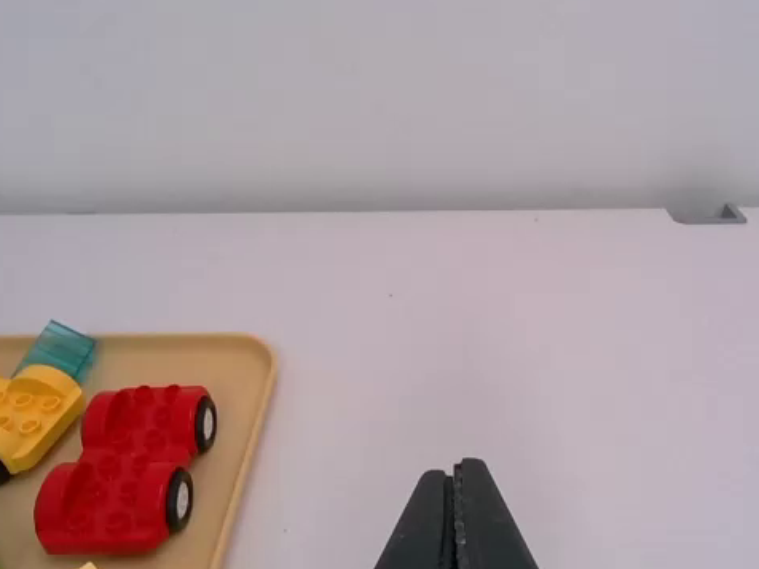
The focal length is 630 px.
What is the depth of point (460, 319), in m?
0.432
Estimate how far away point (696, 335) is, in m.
0.420
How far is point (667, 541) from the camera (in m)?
0.292
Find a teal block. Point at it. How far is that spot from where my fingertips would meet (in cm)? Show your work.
Where the fingertips would meet: pixel (453, 499), depth ≈ 9.5 cm
Teal block: pixel (62, 348), depth ≈ 37.2 cm
Ahead = object depth − fingertip depth = 37.2 − 9.5 = 27.7 cm
Right of the fingertips ≈ -23.4 cm
Down from the fingertips ≈ 1.0 cm
Distance = √(ahead² + right² + down²) = √(27.7² + (-23.4)² + 1.0²) = 36.3 cm
